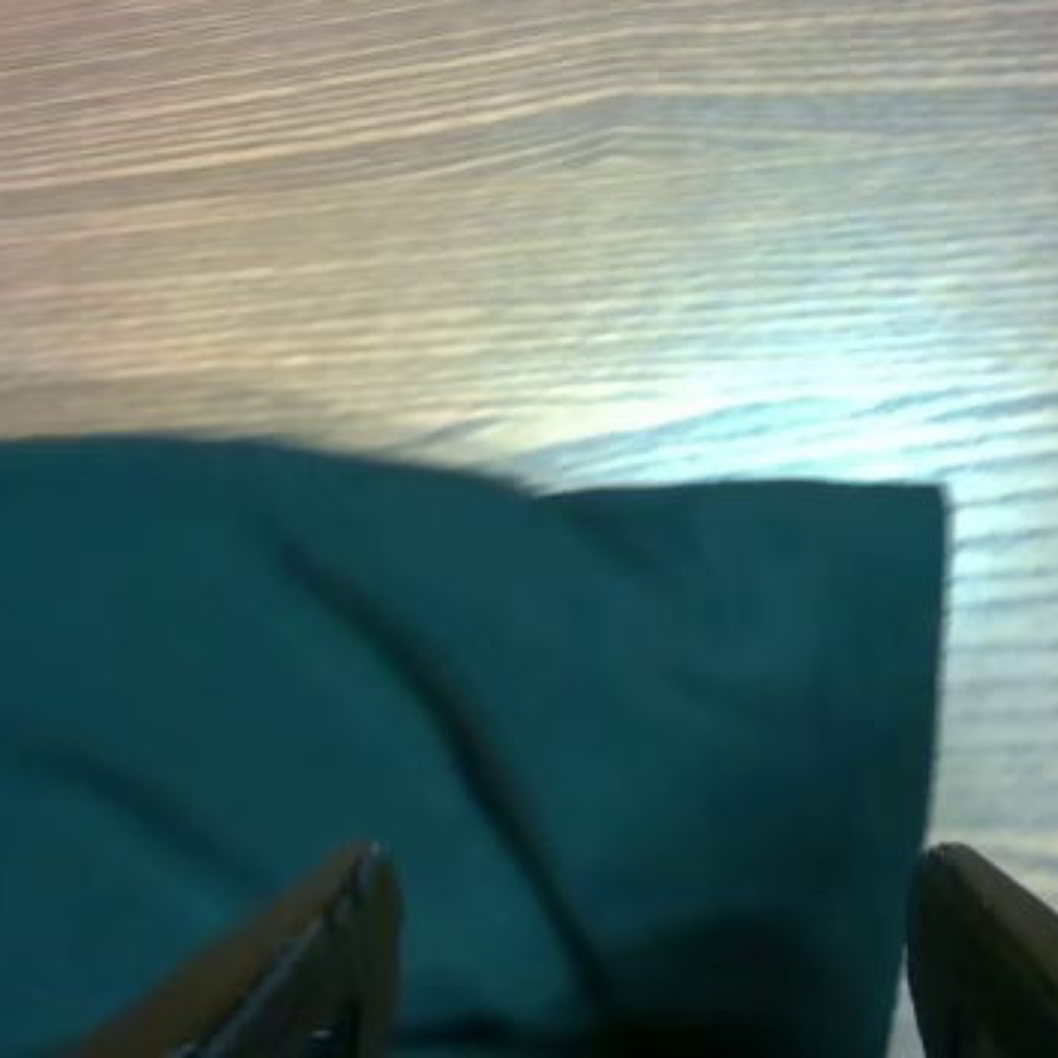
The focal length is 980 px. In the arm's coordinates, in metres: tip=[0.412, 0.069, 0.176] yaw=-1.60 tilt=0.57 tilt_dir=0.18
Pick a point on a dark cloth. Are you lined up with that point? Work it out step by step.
Dark cloth: pixel (106, 671)
Where the gripper would land: (737, 743)
Offset right in the picture: about -0.191 m
Offset up in the picture: about 0.017 m
Picture right, in the arm's axes = (cos(yaw), sin(yaw)) = (cos(-1.60), sin(-1.60)) = (-0.029, -1.000)
Picture up, in the arm's axes = (-sin(yaw), cos(yaw)) = (1.000, -0.029)
Move = offset right * picture right + offset up * picture up = -0.191 * (-0.029, -1.000) + 0.017 * (1.000, -0.029) = (0.023, 0.191) m
Goal = tip + move = (0.412, 0.069) + (0.023, 0.191) = (0.435, 0.260) m
Length of the move = sqrt(0.023^2 + 0.191^2) = 0.192 m
Lined up (within 0.02 m)? 0.192 >= 0.02, so no
